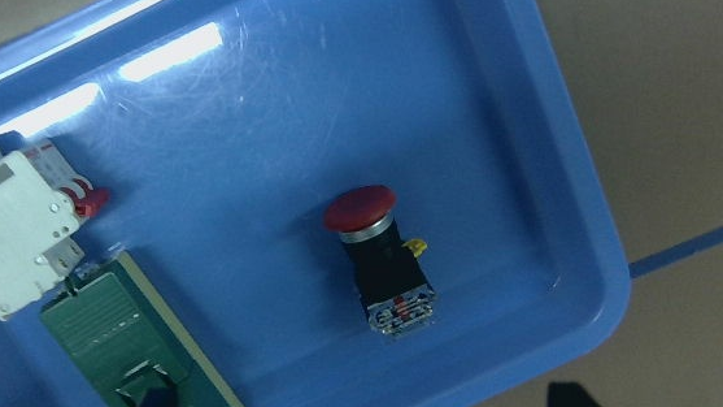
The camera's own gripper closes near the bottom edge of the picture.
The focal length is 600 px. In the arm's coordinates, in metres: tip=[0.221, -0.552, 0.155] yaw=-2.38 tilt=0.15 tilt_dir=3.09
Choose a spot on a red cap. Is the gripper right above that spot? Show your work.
Red cap: pixel (355, 211)
Spot straight below the gripper: (304, 222)
Gap right in the picture ≈ 0.022 m
Gap up in the picture ≈ 0.013 m
Picture right, in the arm's axes = (cos(yaw), sin(yaw)) = (cos(-2.38), sin(-2.38)) = (-0.724, -0.690)
Picture up, in the arm's axes = (-sin(yaw), cos(yaw)) = (0.690, -0.724)
Move = gap right × picture right + gap up × picture up = 0.022 × (-0.724, -0.690) + 0.013 × (0.690, -0.724) = (-0.007, -0.025) m
Target = tip + move = (0.221, -0.552) + (-0.007, -0.025) = (0.214, -0.577) m
Length of the move = √((-0.007)² + (-0.025)²) = 0.026 m
Lined up (within 0.02 m)? 0.026 ≥ 0.02, so no
